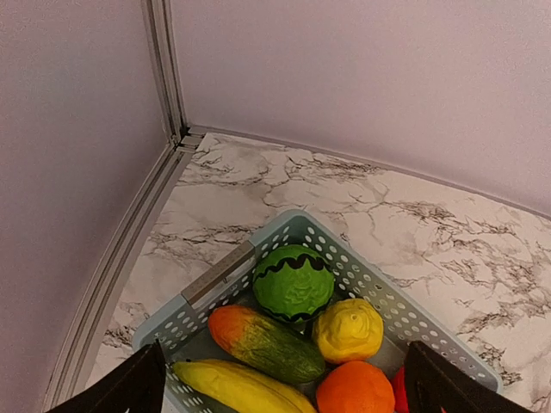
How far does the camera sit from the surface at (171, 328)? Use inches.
Approx. 9 in.

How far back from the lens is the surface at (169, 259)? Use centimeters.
Approx. 34 cm.

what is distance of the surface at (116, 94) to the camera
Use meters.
Approx. 0.33 m.

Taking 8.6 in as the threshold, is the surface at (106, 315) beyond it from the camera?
Yes.

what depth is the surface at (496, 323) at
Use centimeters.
Approx. 31 cm.

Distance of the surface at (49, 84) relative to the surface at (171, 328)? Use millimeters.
Approx. 276 mm.

